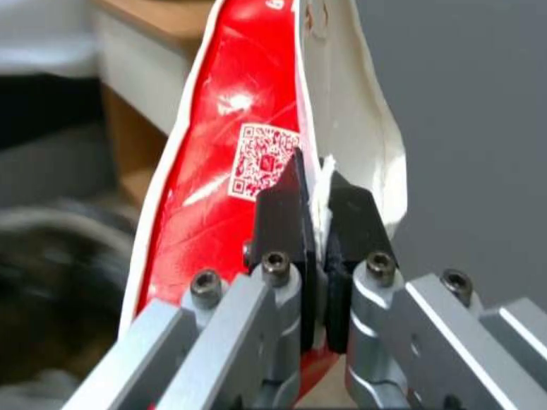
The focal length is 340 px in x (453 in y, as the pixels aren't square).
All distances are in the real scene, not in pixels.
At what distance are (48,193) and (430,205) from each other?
87.1 cm

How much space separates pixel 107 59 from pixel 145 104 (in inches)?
6.12

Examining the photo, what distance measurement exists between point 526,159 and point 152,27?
59.7 centimetres

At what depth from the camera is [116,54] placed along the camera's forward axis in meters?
0.696

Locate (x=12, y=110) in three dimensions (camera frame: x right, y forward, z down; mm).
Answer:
(-547, 725, -149)

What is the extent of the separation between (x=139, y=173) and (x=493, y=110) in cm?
80.1

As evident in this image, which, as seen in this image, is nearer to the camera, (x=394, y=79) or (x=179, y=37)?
(x=179, y=37)

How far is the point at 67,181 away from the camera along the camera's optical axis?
2.831 feet

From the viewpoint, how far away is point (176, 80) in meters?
0.549

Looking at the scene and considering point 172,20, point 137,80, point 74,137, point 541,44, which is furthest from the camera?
point 74,137

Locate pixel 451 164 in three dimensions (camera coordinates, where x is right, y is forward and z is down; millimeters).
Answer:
(317, 597, -55)

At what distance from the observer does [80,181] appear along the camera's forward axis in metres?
0.887

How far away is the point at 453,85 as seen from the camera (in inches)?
21.89

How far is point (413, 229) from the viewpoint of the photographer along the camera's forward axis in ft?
2.293

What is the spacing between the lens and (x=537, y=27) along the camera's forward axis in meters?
0.449

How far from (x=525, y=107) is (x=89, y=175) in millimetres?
941

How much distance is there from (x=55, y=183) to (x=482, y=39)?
3.036 ft

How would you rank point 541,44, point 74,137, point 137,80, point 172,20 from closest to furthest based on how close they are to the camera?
point 541,44 → point 172,20 → point 137,80 → point 74,137

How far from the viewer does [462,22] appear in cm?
51.8

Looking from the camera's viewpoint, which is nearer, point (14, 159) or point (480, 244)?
point (480, 244)

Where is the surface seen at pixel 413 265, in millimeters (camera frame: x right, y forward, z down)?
(298, 722, 97)

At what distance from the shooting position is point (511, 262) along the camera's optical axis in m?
0.563

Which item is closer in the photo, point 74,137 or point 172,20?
point 172,20
